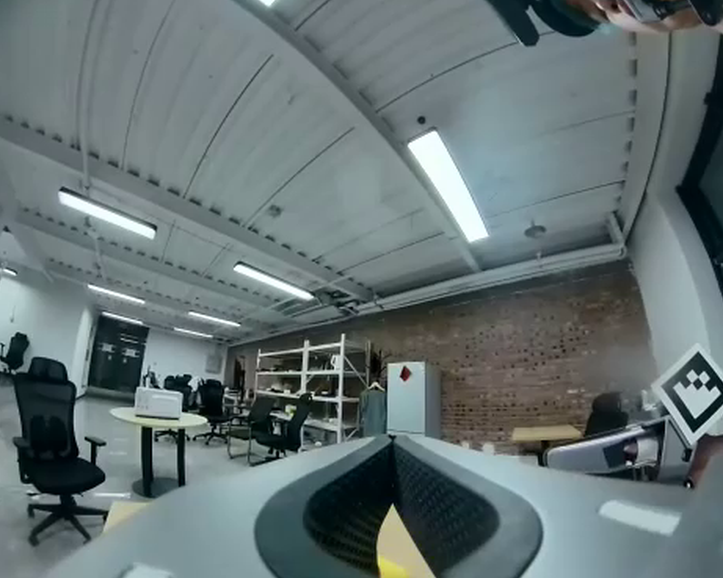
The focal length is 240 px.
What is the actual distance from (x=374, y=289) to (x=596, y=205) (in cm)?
330.9

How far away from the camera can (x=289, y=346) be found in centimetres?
537.8

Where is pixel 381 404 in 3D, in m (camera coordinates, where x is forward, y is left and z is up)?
(2.797, -0.244, -1.490)

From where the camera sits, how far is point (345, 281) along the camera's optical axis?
12.245 feet

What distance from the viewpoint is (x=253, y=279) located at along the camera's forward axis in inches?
154.63

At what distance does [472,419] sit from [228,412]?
4.448m

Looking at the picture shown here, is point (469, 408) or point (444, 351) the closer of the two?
point (469, 408)

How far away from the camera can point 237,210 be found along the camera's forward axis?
239.3cm

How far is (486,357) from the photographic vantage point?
102.70 inches

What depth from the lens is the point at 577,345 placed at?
1967 mm

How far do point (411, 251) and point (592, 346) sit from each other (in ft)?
8.016

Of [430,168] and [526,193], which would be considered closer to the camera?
[430,168]

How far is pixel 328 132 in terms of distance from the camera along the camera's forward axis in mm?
1625

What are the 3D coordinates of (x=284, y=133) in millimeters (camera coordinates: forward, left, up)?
(1634, 585, 1168)

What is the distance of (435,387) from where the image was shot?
2.664m

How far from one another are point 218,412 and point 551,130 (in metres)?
6.017

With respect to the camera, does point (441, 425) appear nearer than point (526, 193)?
No
